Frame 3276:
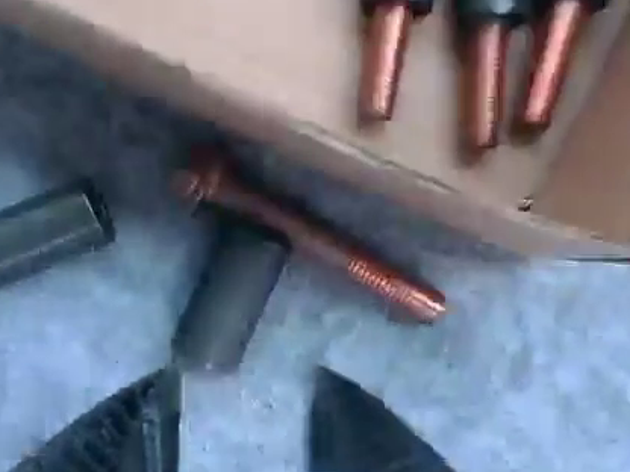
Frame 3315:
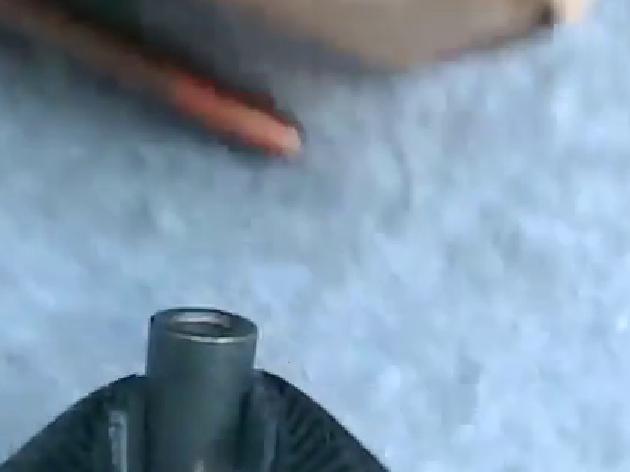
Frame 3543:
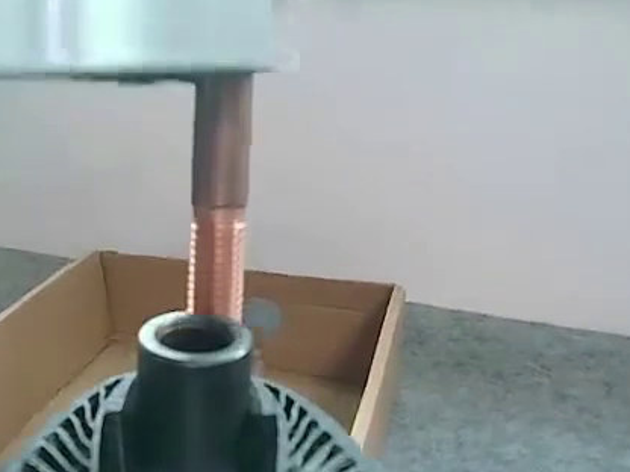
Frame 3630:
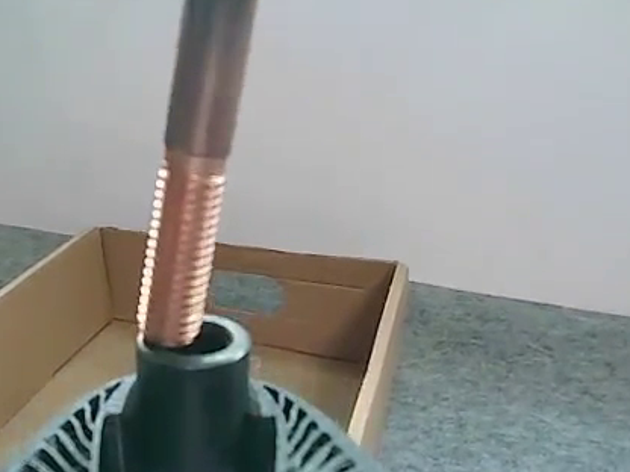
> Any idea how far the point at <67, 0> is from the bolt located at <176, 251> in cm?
42.8 cm
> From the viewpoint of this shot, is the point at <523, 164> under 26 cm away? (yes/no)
no
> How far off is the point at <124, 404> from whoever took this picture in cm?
10.4 cm
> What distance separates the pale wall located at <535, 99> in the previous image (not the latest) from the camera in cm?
39.9 cm
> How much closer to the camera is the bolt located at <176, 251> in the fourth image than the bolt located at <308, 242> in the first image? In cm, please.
8.1 cm
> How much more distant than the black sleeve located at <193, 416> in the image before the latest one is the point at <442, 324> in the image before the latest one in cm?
35.2 cm
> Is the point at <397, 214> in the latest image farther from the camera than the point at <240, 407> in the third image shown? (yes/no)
yes
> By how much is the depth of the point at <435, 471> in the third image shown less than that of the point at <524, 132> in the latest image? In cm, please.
8.2 cm
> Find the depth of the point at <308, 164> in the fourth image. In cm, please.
45.8 cm
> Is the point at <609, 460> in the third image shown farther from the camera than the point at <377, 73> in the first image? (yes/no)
yes
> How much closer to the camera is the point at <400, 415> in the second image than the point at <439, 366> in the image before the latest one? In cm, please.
25.8 cm
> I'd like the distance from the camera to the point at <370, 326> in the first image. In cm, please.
18.0 cm
